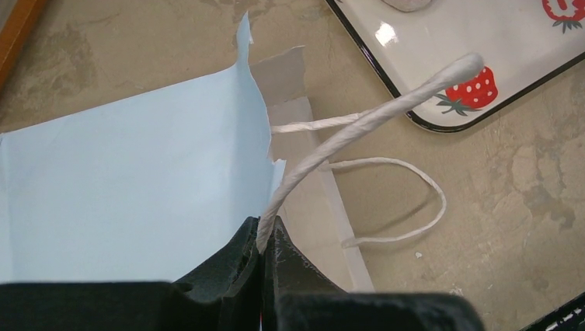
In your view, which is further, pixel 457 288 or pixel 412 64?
pixel 412 64

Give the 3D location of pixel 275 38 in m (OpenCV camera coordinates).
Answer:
(-0.018, -0.131, 0.344)

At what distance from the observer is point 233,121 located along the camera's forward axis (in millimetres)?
327

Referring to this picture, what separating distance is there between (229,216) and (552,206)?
298 mm

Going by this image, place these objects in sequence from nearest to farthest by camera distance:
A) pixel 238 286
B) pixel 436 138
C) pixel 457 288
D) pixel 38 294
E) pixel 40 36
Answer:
1. pixel 38 294
2. pixel 238 286
3. pixel 457 288
4. pixel 436 138
5. pixel 40 36

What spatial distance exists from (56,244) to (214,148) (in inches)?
6.76

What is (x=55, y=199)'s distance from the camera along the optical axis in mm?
313

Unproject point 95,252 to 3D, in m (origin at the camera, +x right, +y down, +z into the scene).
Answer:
(-0.181, 0.080, 0.299)

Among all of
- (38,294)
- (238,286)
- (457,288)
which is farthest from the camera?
(457,288)

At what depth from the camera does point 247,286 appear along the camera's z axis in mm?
76

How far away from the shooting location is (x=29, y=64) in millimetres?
345

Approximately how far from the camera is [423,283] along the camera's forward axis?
0.989 feet

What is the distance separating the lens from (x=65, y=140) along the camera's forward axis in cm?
32.7

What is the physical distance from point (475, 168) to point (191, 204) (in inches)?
10.64

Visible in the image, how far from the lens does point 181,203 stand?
0.31m

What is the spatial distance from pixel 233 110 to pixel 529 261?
1.005ft

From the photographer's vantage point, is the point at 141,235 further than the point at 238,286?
Yes

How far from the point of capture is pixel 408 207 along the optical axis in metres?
0.31

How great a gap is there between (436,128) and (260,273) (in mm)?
266

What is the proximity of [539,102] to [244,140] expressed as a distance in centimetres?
28.8

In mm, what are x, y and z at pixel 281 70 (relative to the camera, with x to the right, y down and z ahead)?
(-11, -93, 329)

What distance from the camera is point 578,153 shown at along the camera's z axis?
1.045ft
